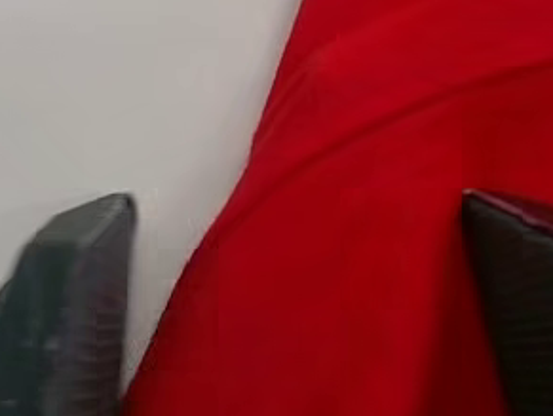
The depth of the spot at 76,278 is 7 centimeters.
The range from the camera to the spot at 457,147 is 10 centimeters.
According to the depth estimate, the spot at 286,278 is 9 centimeters from the camera.
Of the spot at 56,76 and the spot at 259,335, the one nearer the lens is the spot at 259,335.
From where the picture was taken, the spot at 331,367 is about 8 centimeters away.
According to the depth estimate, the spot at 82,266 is 7 centimeters from the camera.
